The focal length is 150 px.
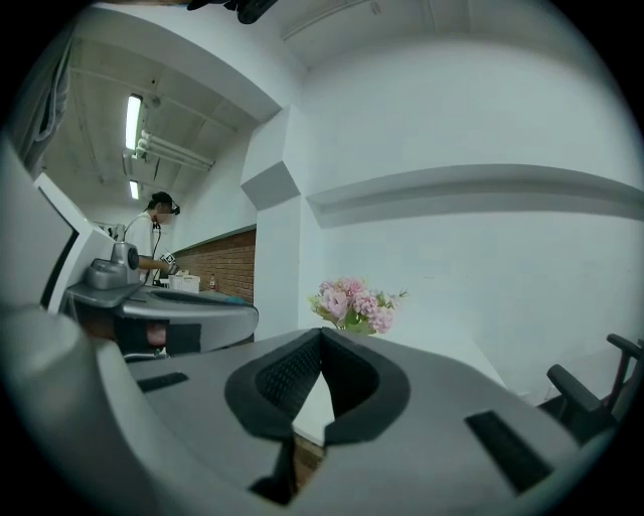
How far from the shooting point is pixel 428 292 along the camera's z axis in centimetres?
58.8

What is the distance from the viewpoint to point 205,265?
6.263ft

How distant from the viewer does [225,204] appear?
1.42 meters

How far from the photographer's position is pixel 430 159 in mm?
471

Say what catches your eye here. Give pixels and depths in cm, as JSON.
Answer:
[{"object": "flowers", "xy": [358, 304], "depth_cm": 22.8}]

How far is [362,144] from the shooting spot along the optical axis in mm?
628

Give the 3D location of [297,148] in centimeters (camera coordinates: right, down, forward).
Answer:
(-14.5, -61.6, 75.9)

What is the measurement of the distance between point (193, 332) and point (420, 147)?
0.82 metres

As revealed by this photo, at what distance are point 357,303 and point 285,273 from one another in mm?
612

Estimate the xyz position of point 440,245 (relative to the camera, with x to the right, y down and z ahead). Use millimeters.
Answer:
(521, -48, 576)

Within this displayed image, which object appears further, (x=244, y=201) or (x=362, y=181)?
(x=244, y=201)

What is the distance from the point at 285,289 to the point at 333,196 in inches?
22.07

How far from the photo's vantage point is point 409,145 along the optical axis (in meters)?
0.52

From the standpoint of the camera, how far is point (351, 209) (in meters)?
0.82

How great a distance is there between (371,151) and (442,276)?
0.64 meters

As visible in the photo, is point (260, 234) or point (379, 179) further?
point (260, 234)

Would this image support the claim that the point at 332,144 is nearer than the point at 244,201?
Yes

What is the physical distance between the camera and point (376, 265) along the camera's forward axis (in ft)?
2.38
